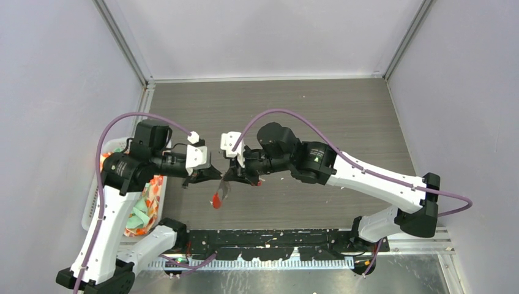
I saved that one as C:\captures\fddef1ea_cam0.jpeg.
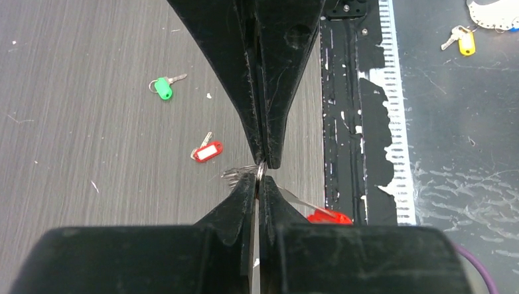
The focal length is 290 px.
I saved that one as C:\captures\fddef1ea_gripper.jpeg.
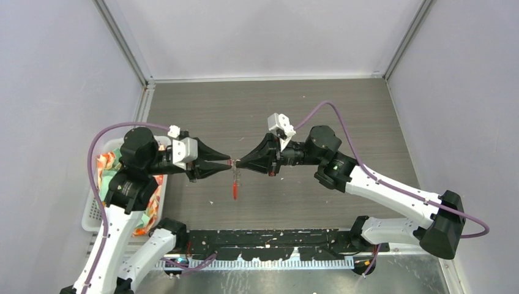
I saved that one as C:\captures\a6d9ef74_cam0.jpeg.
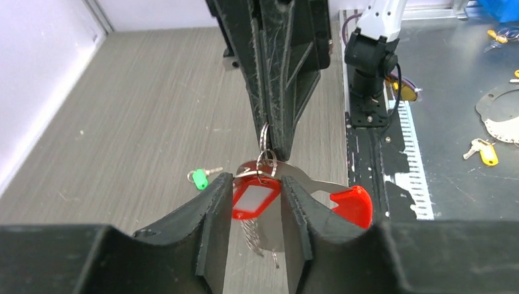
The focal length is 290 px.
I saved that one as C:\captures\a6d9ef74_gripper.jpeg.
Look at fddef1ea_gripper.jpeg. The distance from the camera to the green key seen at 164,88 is 0.49 meters.
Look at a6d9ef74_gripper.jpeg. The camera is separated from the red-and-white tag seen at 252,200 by 0.17 meters.
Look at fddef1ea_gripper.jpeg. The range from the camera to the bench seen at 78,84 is 0.52 meters.
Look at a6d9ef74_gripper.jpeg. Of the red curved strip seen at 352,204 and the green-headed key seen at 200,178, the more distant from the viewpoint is the green-headed key.
